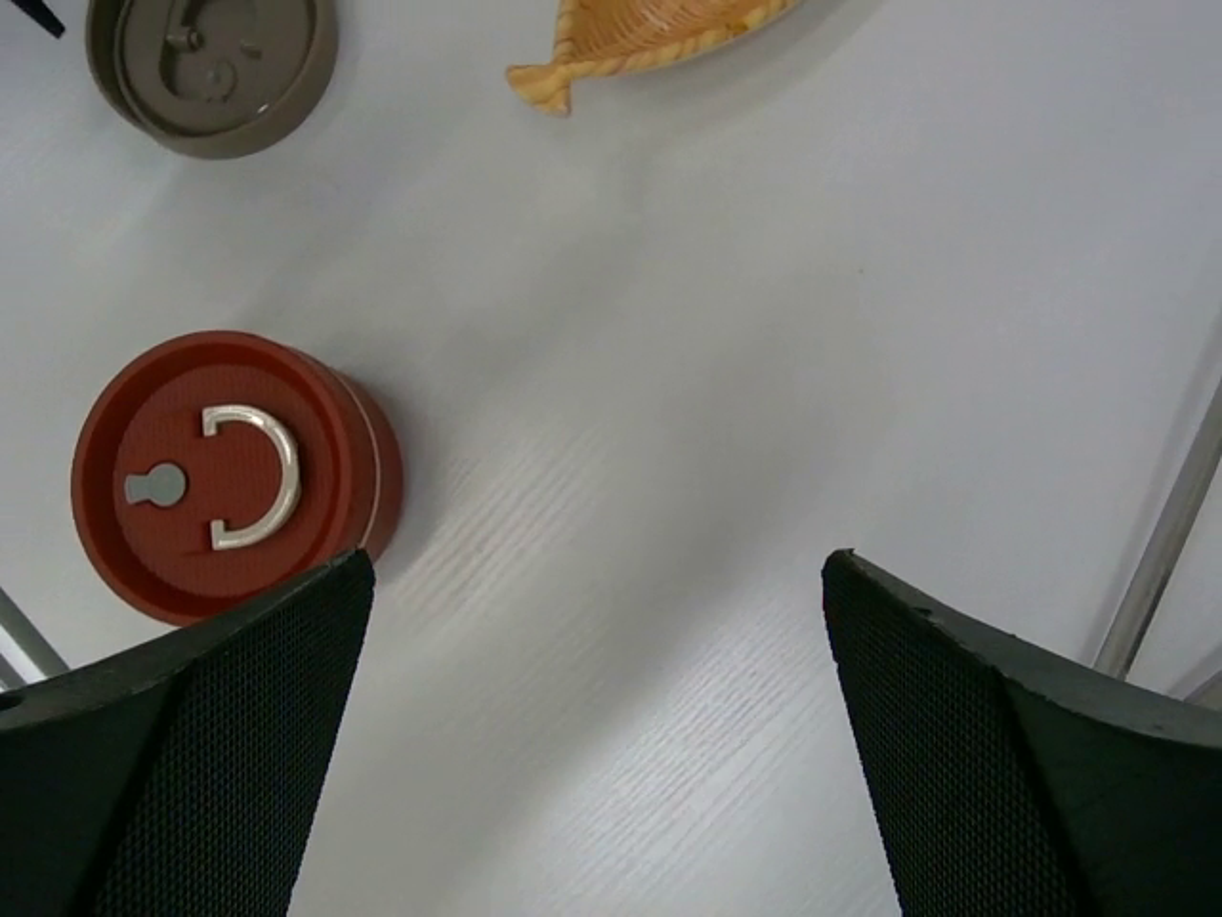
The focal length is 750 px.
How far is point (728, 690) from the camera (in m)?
0.32
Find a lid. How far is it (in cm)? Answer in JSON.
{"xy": [214, 453], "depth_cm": 28.4}
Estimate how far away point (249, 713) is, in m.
0.10
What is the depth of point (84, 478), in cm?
28.6
